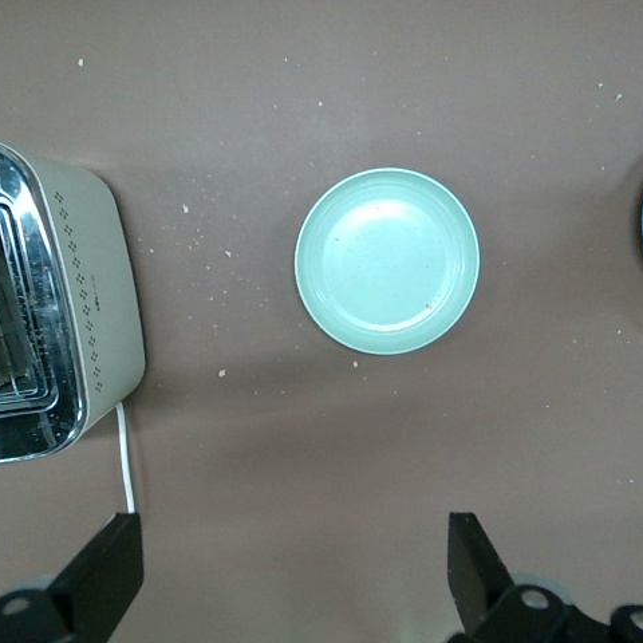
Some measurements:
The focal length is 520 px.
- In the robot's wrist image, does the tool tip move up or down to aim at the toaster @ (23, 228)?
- up
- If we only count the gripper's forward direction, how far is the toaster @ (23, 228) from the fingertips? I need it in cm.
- around 22.4 cm
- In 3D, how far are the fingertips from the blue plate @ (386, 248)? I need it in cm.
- around 43.7 cm
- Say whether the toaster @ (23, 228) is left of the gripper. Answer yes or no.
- yes
